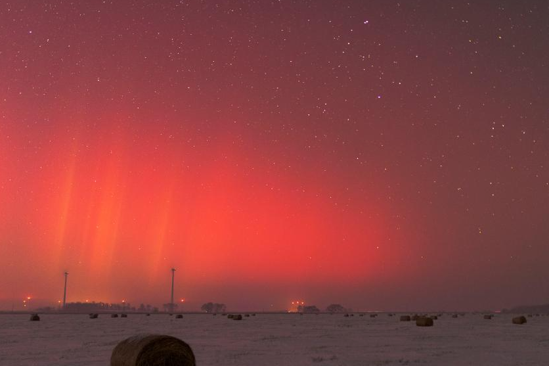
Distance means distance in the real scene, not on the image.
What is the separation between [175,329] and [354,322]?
75.8ft

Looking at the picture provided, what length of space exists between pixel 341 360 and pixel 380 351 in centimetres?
383

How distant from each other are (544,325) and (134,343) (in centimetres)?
4692

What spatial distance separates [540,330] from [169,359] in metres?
34.9

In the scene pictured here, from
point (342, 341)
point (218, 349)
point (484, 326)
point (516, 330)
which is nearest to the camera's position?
point (218, 349)

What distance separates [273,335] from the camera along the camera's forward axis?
104ft

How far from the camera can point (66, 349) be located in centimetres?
2145

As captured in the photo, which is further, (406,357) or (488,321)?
(488,321)

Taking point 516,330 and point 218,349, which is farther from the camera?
point 516,330

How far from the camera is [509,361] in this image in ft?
57.1

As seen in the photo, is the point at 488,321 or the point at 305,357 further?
the point at 488,321

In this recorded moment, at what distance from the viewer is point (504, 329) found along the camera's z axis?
40.4 meters

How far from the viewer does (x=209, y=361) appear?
684 inches

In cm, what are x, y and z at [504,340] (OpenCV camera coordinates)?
(1192, 816, 2788)

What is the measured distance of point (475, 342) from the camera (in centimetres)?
2611

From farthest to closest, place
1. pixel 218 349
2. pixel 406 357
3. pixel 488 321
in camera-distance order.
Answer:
1. pixel 488 321
2. pixel 218 349
3. pixel 406 357

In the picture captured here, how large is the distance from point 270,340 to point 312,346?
4502 millimetres

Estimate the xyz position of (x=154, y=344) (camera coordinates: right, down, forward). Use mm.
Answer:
(-2771, 3747, 12671)

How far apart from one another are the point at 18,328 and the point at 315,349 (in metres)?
28.9

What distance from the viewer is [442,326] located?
4570 cm

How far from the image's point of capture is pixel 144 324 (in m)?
50.8

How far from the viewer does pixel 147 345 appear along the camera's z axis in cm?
1250

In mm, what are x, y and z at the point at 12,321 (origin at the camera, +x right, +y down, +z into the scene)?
(-27814, 14733, 58521)
